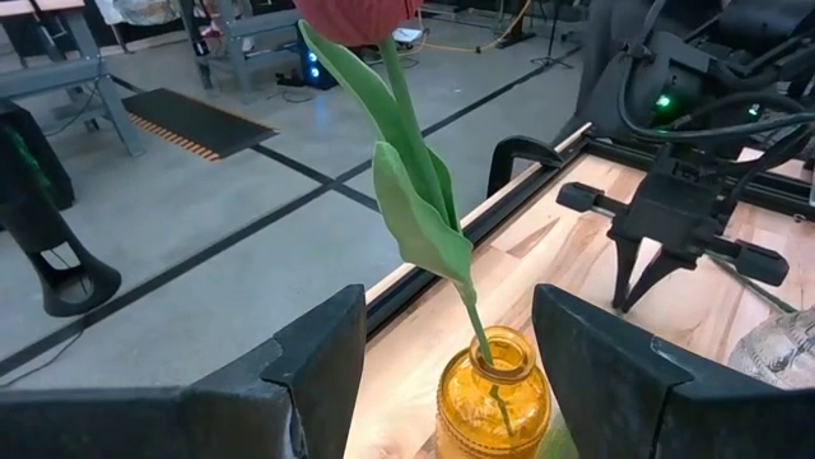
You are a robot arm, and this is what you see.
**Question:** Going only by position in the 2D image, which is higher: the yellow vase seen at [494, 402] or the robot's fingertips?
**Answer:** The robot's fingertips are higher in the 2D image.

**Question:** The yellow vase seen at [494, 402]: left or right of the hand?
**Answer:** Right, judging by the image.

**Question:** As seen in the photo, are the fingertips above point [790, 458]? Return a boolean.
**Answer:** True.

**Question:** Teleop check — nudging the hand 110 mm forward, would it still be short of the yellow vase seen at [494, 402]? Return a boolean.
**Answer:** False

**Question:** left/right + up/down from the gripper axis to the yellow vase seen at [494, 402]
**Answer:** It's 33 mm to the right and 102 mm down in the gripper's frame.

